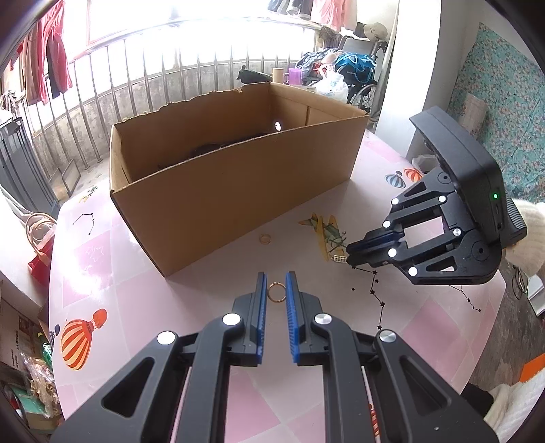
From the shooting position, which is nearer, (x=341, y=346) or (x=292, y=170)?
(x=341, y=346)

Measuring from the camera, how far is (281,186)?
216 millimetres

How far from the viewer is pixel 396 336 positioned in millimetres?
61

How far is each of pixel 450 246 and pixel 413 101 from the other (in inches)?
49.57

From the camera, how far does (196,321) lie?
6.69 inches

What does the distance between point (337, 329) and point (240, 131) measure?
38.6cm

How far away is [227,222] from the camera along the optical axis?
201 mm

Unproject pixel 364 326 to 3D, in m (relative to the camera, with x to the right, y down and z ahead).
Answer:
(0.087, 0.093, 0.171)

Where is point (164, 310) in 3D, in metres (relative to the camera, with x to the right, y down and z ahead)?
(-0.105, 0.078, 0.172)

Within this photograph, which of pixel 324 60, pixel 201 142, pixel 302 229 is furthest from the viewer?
pixel 324 60

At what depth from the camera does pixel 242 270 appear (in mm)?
208

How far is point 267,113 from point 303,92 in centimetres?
10.6

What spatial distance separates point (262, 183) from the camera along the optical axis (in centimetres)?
19.4

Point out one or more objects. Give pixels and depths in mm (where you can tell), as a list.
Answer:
- balcony railing (136, 78): 1046 mm
- earring (338, 258): 221 mm
- gold ring (276, 292)
- tablecloth (143, 290): 183 mm
- cardboard box (218, 190): 166 mm

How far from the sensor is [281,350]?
0.158 m

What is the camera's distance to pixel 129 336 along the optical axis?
14.9cm

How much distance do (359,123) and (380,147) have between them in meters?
0.247

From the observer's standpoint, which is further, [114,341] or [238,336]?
[114,341]
